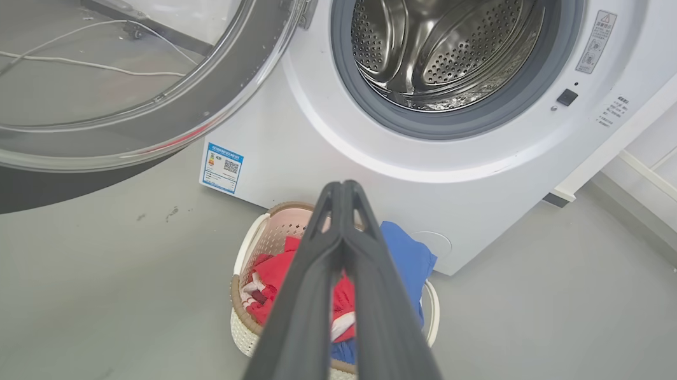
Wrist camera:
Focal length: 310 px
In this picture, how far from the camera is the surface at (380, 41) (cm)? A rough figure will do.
Approximately 77 centimeters
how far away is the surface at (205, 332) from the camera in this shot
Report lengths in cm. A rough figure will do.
Approximately 51 centimeters
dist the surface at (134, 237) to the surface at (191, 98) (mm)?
Approximately 381 millimeters
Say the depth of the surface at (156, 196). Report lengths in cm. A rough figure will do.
Approximately 64 centimeters
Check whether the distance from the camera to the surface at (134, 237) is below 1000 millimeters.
Yes
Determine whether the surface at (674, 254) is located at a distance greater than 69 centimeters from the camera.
Yes
